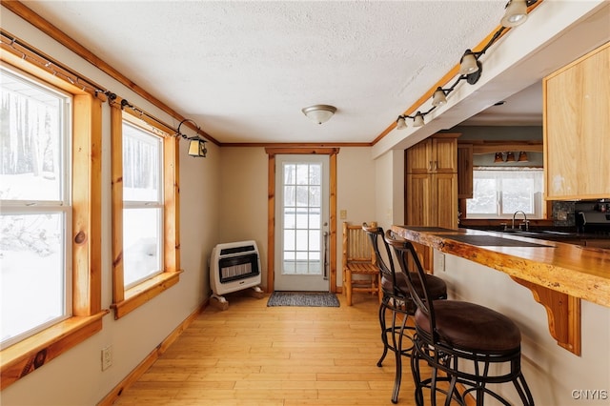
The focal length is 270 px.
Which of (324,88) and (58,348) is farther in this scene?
(324,88)

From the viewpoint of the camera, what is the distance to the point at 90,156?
1.61 metres

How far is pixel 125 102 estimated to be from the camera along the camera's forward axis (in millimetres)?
1876

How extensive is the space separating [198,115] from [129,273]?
159cm

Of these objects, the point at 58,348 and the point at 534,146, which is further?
the point at 534,146

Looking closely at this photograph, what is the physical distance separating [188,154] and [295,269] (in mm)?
2168

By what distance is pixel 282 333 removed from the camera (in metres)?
2.76

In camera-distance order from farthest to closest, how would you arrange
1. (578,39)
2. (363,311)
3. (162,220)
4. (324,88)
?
(363,311), (162,220), (324,88), (578,39)

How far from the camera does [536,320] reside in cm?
133

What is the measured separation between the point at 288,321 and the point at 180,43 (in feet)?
8.85

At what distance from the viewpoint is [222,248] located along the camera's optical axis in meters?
3.47

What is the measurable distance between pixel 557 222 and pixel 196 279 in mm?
4894

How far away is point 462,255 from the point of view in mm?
1171

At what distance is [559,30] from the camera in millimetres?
1035

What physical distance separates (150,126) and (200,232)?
4.75ft

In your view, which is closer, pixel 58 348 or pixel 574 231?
pixel 58 348

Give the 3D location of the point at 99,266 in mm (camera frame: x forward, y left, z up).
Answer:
(1673, 1251, -386)

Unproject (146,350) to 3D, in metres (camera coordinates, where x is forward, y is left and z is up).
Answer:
(2.17, 1.26, -1.17)

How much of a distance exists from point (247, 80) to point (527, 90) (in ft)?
8.30

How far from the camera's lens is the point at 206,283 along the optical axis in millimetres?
3508

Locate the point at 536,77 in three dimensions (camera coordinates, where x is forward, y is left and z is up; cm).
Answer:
(140, -118, 64)

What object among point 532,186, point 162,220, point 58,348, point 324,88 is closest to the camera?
point 58,348

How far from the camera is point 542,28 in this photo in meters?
1.10
